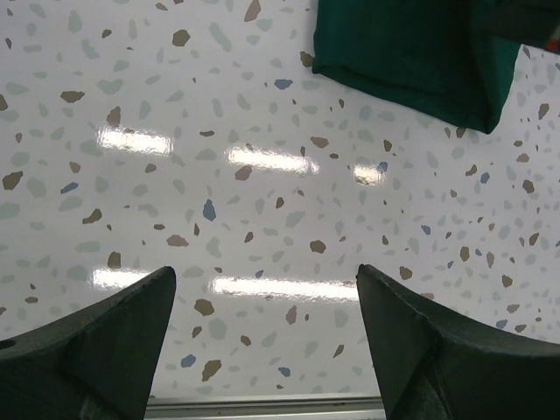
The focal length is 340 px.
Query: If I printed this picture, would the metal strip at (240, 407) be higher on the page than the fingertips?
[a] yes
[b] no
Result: [b] no
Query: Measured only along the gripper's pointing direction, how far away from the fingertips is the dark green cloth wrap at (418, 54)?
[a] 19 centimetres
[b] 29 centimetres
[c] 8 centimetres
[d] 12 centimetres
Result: [b] 29 centimetres
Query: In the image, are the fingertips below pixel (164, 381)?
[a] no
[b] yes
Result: [a] no
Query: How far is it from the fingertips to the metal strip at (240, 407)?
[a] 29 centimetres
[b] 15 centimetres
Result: [a] 29 centimetres
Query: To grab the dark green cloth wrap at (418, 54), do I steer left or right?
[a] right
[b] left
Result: [a] right
